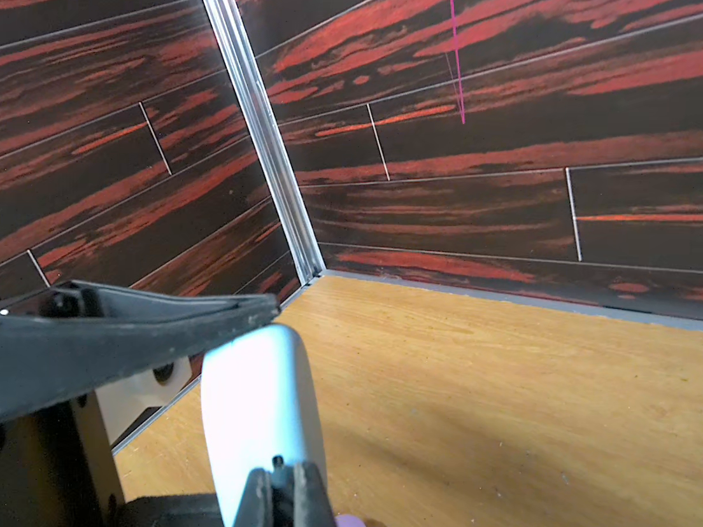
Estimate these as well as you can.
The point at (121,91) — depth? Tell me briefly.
The camera sees the point at (121,91) at a depth of 557 mm.
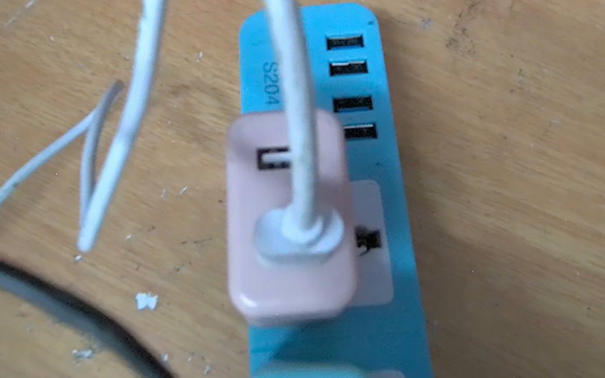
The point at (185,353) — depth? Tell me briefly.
The camera sees the point at (185,353) at a depth of 163 mm.
